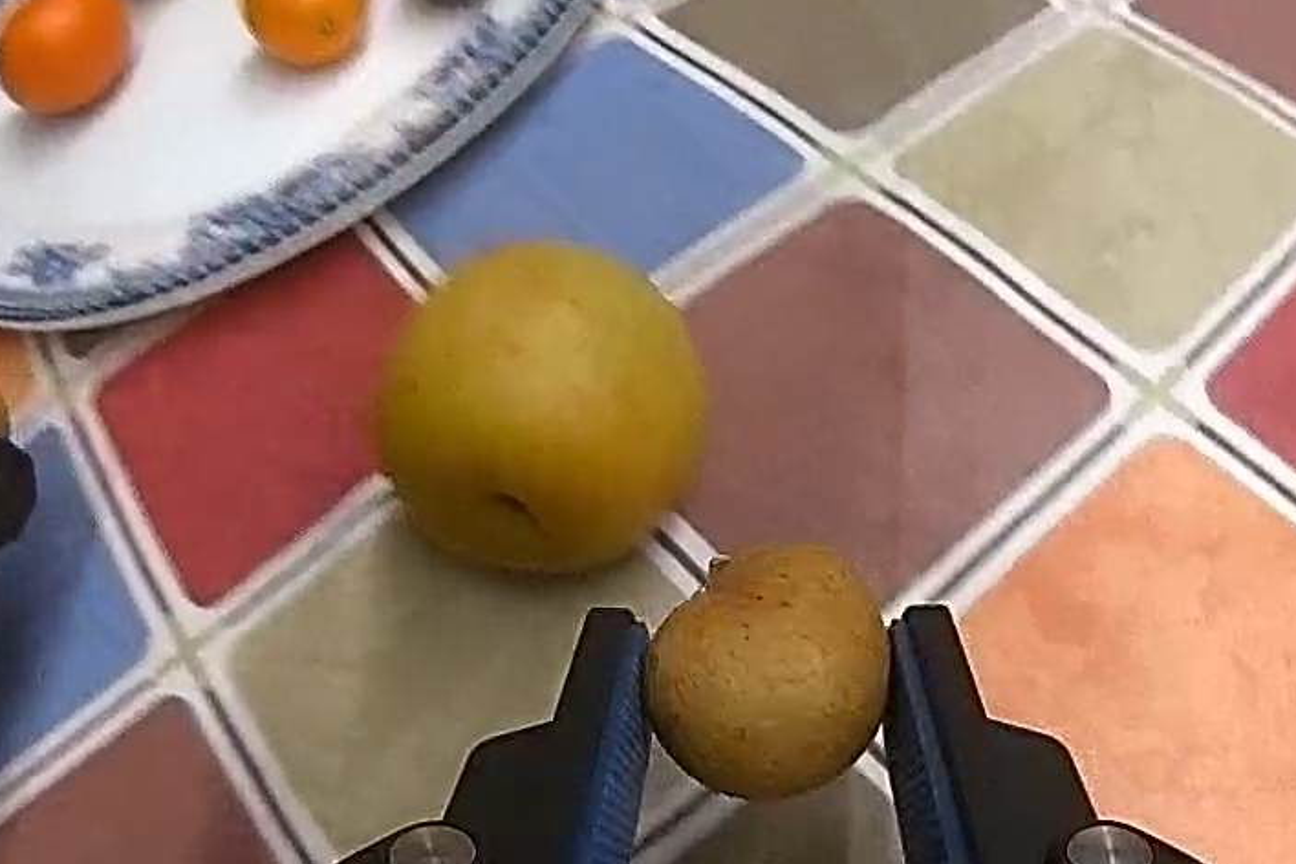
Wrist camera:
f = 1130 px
Operator: Give the depth of the yellowish fruit seen at (540, 420) relative to the camera.
Robot: 14 centimetres from the camera.
Operator: Grasp planning: width of the yellowish fruit seen at (540, 420)?
Robot: I'd put it at 5 centimetres.
